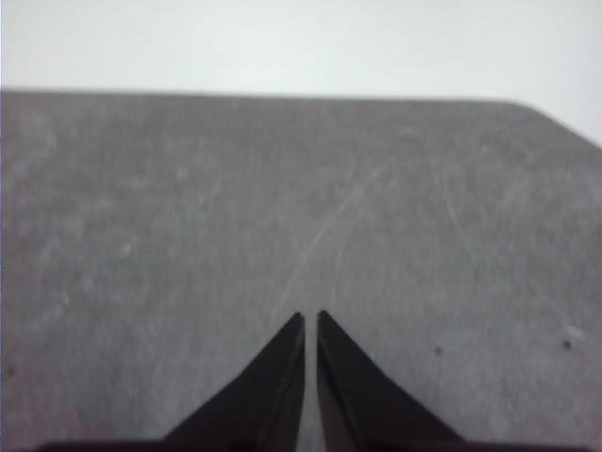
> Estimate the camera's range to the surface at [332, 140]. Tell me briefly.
Maybe 559 mm.
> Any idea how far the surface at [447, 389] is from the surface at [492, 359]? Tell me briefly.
Around 44 mm.
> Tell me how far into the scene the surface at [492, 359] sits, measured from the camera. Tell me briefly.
Approximately 275 mm.
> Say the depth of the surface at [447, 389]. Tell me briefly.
About 253 mm.
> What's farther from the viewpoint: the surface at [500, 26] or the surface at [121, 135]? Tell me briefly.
I'd go with the surface at [500, 26].
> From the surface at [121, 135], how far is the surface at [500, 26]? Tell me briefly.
About 569 mm.
